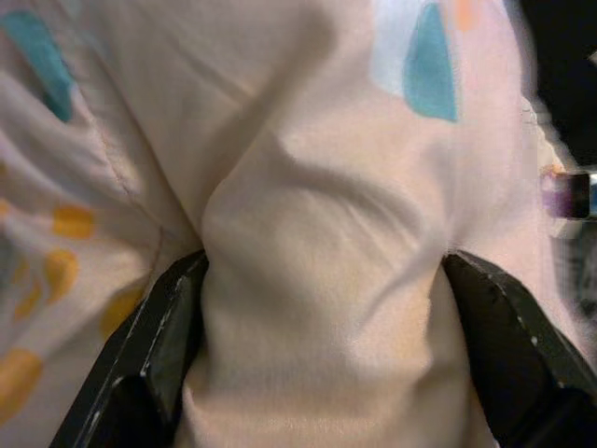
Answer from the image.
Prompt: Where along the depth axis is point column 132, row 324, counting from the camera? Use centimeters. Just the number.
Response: 7.2

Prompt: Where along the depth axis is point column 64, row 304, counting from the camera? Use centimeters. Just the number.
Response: 9.6

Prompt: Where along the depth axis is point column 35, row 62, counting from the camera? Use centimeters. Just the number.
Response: 9.0

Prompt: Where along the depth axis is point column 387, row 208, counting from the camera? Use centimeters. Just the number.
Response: 7.8

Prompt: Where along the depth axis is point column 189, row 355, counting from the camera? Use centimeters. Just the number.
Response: 8.1

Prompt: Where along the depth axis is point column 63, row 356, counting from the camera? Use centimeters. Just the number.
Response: 9.5

